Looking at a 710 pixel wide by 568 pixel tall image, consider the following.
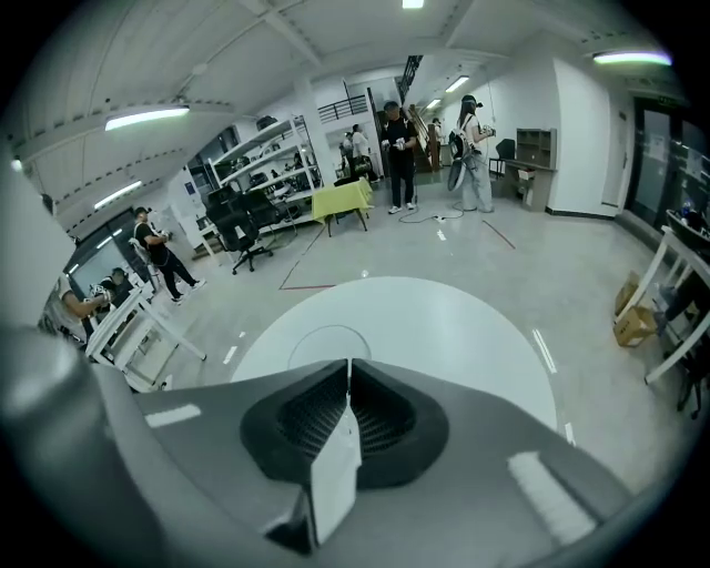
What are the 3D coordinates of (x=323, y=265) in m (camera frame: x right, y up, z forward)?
(-0.344, 0.178, 1.940)

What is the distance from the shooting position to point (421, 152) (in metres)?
4.144

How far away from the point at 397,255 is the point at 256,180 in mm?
3289

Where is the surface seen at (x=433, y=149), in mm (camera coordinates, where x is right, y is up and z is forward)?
(2279, 3740, 3781)

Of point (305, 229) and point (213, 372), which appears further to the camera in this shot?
point (305, 229)

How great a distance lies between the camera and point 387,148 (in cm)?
217.0

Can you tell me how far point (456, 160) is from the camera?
1.880 m

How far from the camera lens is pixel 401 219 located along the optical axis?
2.500 m

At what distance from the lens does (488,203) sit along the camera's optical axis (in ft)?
6.676

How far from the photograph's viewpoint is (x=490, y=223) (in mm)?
1844

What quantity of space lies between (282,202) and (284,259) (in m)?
1.256

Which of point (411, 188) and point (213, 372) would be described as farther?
point (411, 188)

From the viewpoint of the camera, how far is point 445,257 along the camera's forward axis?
1.531m

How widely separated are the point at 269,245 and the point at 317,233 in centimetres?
102.1

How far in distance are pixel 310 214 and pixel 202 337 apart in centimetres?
283.5

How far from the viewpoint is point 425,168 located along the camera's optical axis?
14.003ft

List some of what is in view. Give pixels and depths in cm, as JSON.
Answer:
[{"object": "yellow-covered table", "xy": [342, 199], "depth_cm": 210.7}]

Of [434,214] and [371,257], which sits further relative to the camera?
[434,214]
